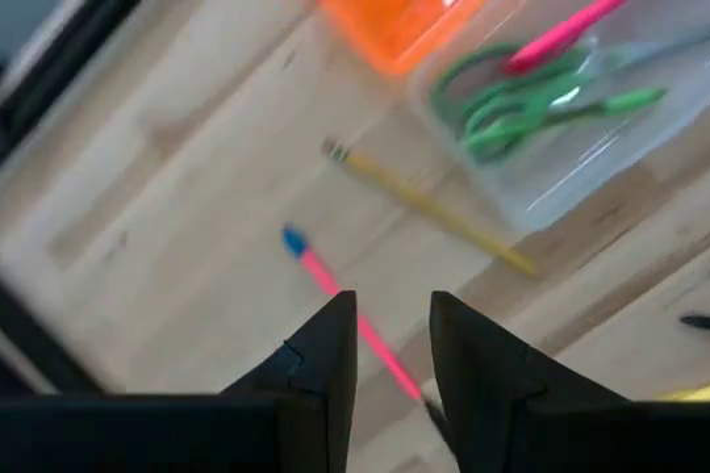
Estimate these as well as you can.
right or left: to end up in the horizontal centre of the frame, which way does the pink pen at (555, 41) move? Left
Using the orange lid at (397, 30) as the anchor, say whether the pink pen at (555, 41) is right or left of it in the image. Right
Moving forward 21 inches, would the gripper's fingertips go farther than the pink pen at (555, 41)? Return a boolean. True
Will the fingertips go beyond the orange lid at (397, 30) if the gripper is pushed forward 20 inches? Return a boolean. True
